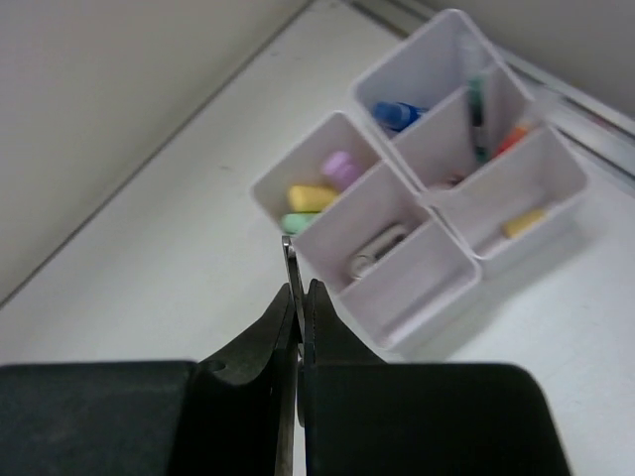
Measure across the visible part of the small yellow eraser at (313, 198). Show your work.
Real size: about 2.2 cm
Opposite edges: (313, 185), (313, 211)
Size in the image = 211 - 185 = 26 px
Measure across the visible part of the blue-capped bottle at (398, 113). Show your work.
Real size: about 2.1 cm
Opposite edges: (394, 130), (402, 102)
Size in the image = sqrt((402 - 394)^2 + (130 - 102)^2) = 29 px
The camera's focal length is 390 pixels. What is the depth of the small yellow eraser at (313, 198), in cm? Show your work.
Depth = focal length * real size / size in the image = 390 * 2.2 / 26 = 33.0 cm
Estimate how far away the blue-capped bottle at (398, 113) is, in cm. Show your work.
Depth = focal length * real size / size in the image = 390 * 2.1 / 29 = 28.2 cm
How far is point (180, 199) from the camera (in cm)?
52.4
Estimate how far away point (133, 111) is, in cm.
54.1
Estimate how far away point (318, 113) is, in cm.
47.3
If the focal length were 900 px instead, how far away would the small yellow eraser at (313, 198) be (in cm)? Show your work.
Depth = focal length * real size / size in the image = 900 * 2.2 / 26 = 76.2 cm
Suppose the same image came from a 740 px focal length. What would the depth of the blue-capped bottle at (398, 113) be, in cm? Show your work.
Depth = focal length * real size / size in the image = 740 * 2.1 / 29 = 53.6 cm
